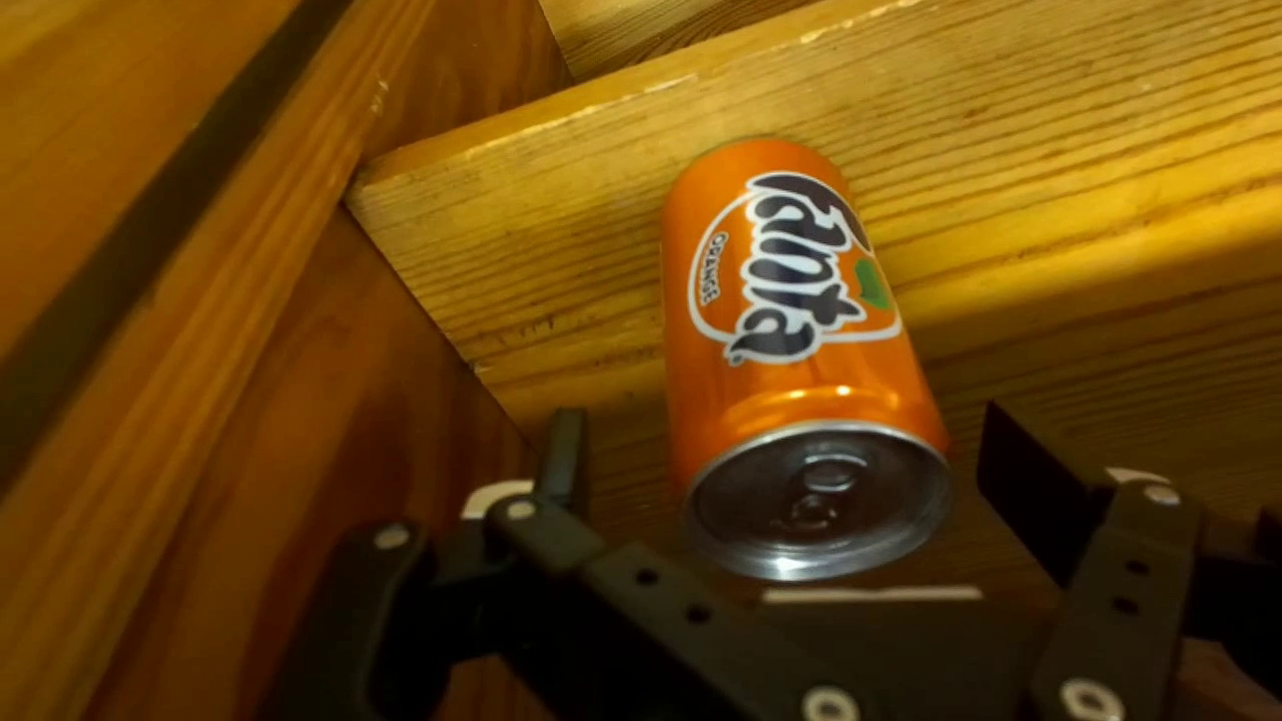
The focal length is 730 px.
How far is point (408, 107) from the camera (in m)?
0.234
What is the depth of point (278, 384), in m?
0.152
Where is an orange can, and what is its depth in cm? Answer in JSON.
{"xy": [807, 434], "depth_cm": 13.8}
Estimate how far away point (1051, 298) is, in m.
0.246
